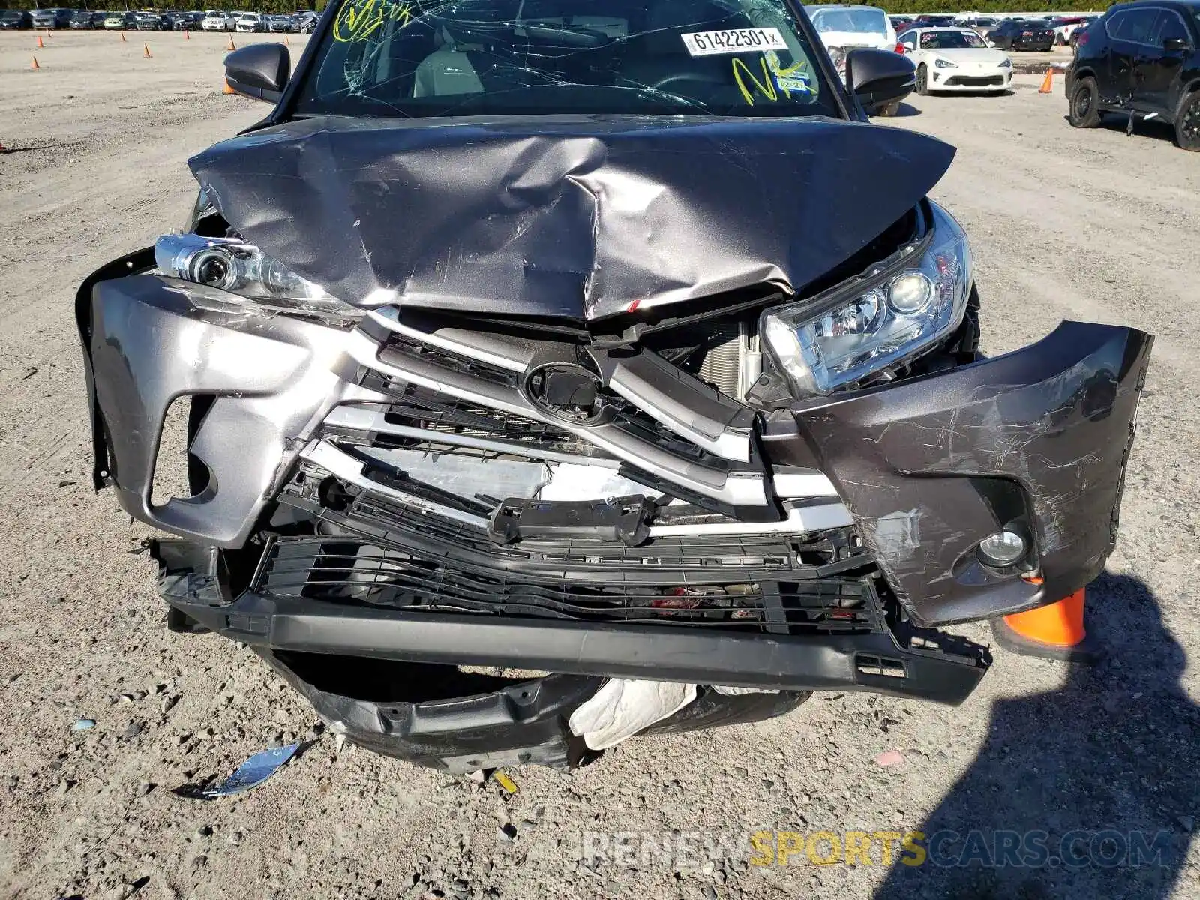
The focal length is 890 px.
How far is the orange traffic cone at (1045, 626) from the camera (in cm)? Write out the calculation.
Opposite edges: (991, 630), (1085, 597)
True span ≈ 29.3 cm
Span in pixels = √((1085 − 991)² + (630 − 597)²) = 100 px
Distance = focal length × true span ÷ span in pixels = 890 × 29.3 ÷ 100 = 260.8 cm
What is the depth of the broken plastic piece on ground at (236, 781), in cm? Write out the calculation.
Opposite edges: (180, 796), (299, 743)
True span ≈ 33.3 cm
Span in pixels = √((299 − 180)² + (796 − 743)²) = 130 px
Distance = focal length × true span ÷ span in pixels = 890 × 33.3 ÷ 130 = 228.0 cm
